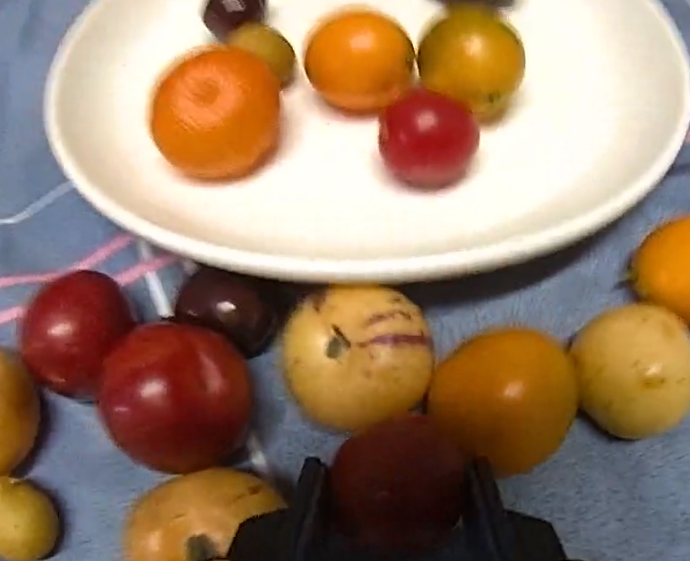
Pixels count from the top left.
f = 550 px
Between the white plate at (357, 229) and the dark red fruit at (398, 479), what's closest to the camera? Looks like the dark red fruit.
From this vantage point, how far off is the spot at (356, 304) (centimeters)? The camera is 13.6 cm from the spot at (356, 304).
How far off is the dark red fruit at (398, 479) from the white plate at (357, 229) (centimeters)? approx 8.6 cm
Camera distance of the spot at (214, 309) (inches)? It's roughly 5.8 in from the lens.
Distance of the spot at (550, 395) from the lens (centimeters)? I'd estimate 12.2 cm.
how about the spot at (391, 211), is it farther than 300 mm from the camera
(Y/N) N
